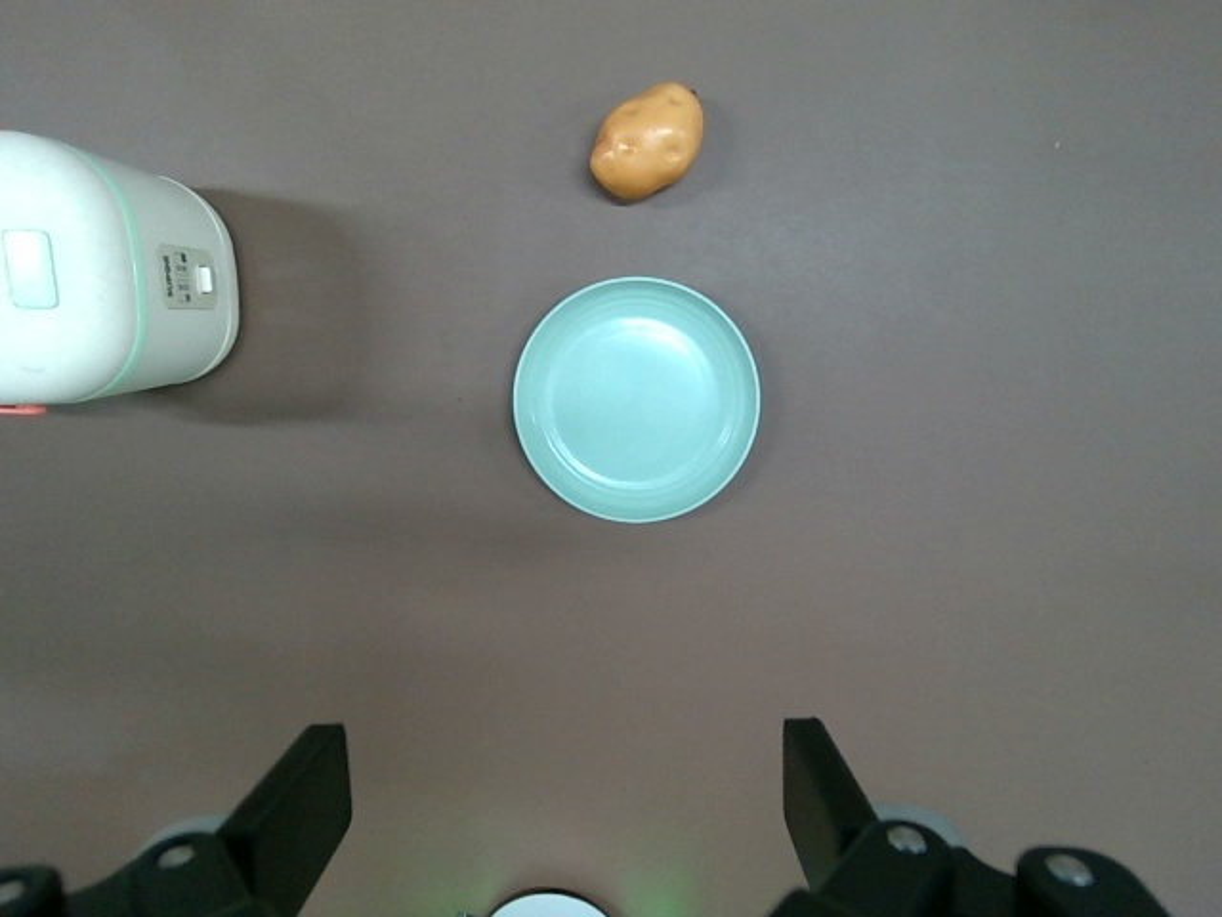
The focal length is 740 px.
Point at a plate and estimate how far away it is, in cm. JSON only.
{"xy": [636, 398], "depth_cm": 60.6}
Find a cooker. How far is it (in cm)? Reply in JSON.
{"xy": [105, 268], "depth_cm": 43.8}
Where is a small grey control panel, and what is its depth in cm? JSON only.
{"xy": [188, 283], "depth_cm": 50.9}
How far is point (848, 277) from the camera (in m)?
0.594
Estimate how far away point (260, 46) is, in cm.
56.7
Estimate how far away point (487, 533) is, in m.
0.639
